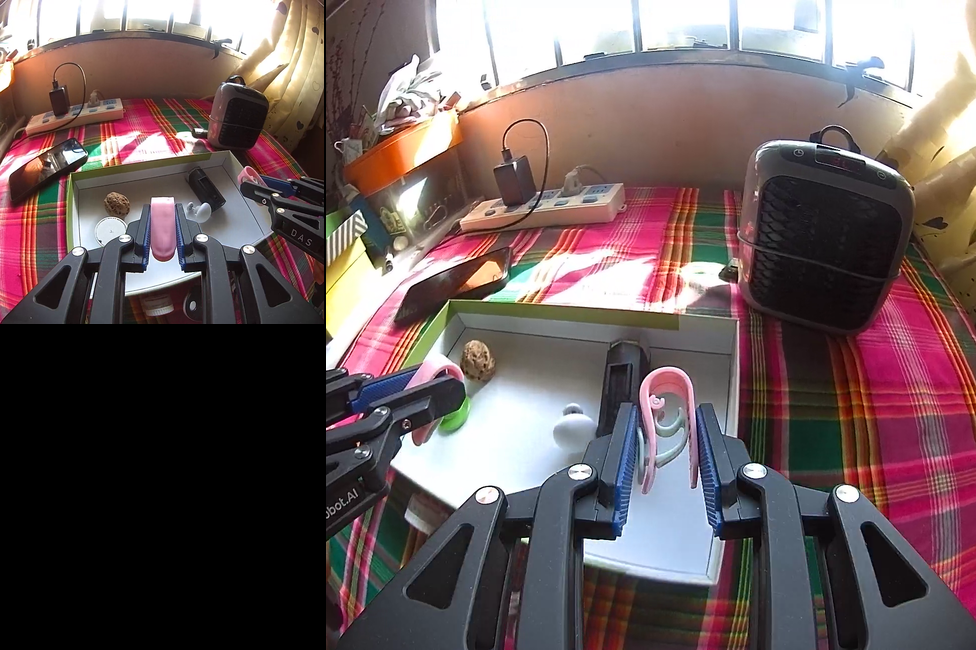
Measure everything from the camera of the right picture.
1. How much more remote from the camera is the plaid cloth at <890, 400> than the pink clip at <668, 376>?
4.4 cm
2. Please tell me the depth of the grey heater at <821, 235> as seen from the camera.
16.2 cm
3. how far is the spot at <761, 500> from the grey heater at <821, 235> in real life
15.8 cm
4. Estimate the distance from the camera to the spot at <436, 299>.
27.7 cm
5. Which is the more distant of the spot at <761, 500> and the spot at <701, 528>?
the spot at <701, 528>
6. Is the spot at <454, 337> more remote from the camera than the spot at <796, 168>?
yes
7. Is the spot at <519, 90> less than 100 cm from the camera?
yes
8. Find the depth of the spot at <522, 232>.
37.8 cm
